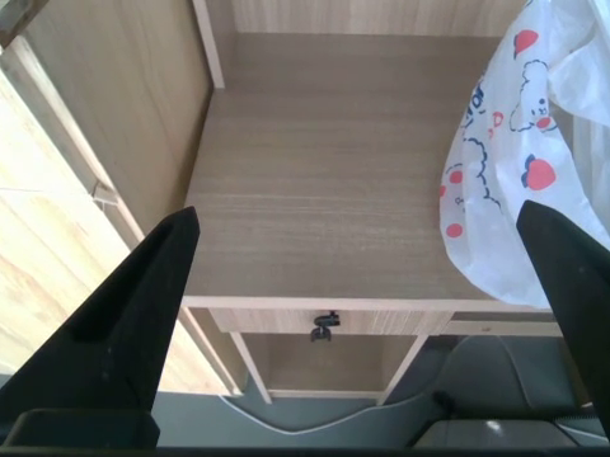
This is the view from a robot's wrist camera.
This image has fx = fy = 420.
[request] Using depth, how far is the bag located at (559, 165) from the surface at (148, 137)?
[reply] Just about 39.0 cm.
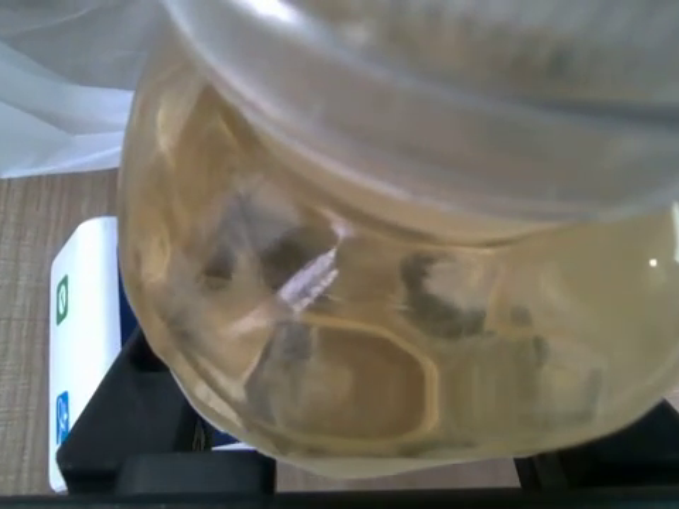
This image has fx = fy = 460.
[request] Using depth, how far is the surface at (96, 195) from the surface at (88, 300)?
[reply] Just about 8.5 cm.
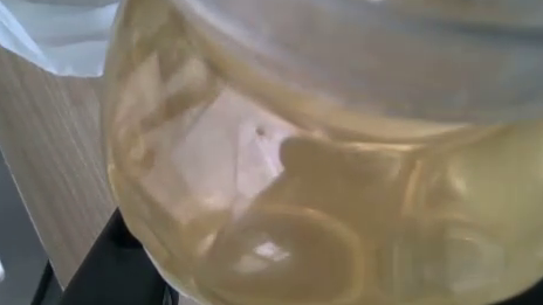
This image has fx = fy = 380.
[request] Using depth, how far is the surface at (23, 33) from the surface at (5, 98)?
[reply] Just about 6.8 cm.
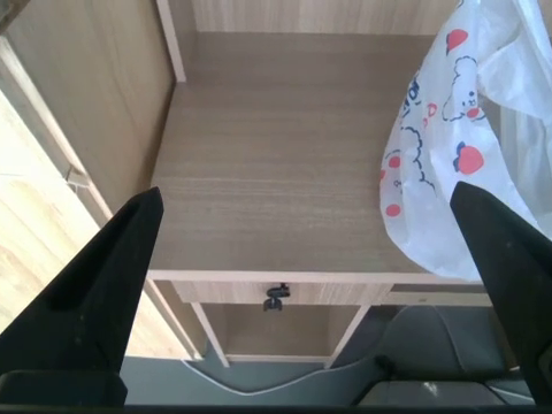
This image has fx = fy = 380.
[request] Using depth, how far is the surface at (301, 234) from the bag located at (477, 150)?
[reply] Just about 20.4 cm.
